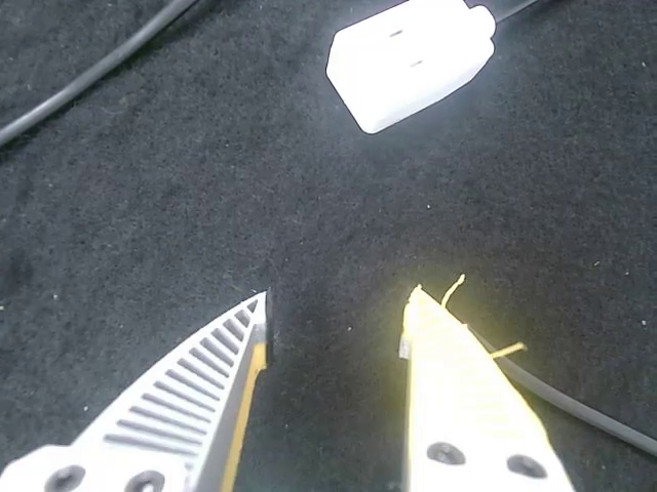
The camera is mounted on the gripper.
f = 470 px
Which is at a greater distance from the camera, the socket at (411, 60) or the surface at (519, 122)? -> surface at (519, 122)
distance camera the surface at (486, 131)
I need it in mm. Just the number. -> 169
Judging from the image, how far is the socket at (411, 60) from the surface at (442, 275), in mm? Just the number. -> 70
